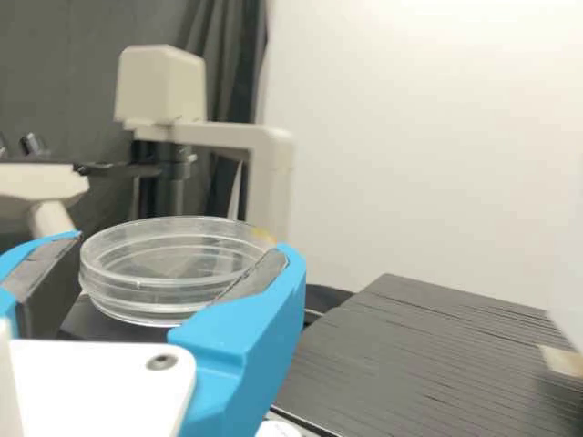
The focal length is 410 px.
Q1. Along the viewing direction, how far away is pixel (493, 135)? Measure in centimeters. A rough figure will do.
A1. about 90 cm

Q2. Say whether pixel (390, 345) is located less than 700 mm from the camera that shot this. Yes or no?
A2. yes

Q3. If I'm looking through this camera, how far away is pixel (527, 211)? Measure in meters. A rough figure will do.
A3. about 0.89 m

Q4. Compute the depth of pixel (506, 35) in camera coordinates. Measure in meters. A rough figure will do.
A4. about 0.88 m

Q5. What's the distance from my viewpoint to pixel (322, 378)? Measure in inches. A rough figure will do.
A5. about 16 in

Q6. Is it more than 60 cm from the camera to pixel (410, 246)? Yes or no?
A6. yes

